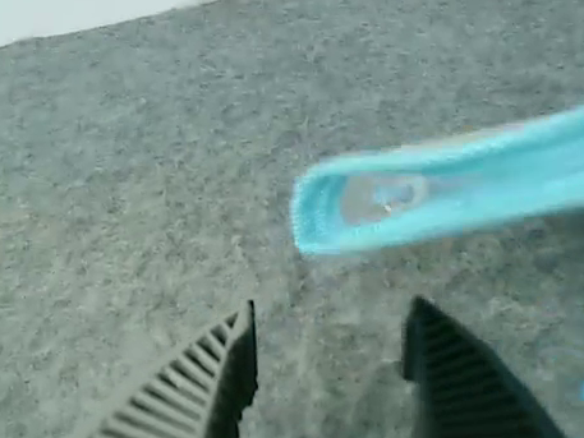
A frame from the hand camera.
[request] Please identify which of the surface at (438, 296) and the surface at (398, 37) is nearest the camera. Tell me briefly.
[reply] The surface at (438, 296) is closest.
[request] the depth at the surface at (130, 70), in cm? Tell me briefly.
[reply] 41.0 cm.
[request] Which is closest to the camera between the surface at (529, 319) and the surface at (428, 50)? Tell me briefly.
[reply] the surface at (529, 319)
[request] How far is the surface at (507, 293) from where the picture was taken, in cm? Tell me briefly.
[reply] 24.6 cm from the camera.
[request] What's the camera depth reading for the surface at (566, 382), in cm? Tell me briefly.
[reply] It's about 21.6 cm away.
